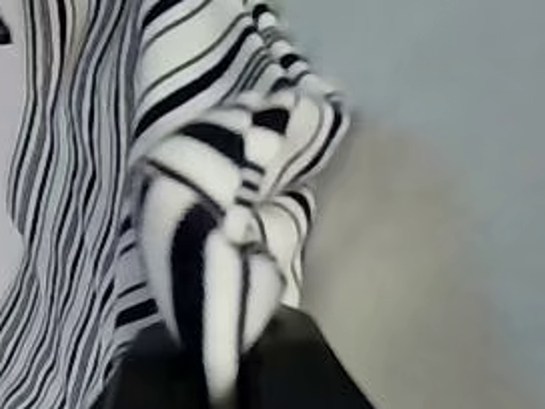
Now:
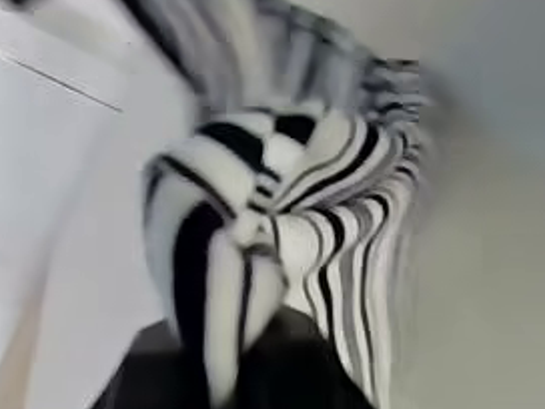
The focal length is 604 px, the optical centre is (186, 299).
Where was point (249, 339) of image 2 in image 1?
on the gripper
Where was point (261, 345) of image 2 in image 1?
on the gripper
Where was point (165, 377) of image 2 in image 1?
on the gripper
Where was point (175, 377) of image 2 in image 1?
on the gripper
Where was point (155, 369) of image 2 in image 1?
on the gripper
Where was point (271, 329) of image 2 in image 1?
on the gripper
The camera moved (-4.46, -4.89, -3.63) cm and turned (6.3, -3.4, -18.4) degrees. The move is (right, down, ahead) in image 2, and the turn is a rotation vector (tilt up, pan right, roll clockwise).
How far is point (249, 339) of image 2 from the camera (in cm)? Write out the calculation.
In image 1: it moves with the camera, so can't triangulate
Estimated depth ≈ 7.0 cm
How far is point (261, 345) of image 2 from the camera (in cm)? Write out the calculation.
In image 1: it moves with the camera, so can't triangulate
Estimated depth ≈ 7.0 cm
